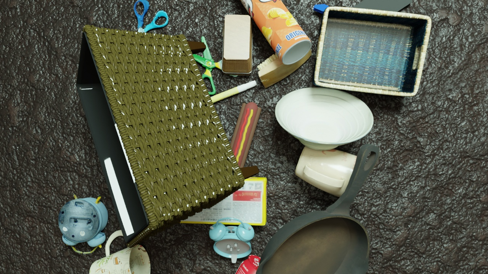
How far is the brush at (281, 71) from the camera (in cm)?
69.6
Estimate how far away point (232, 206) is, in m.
0.69
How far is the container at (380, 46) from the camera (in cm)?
65.8
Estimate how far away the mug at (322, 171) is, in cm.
65.4
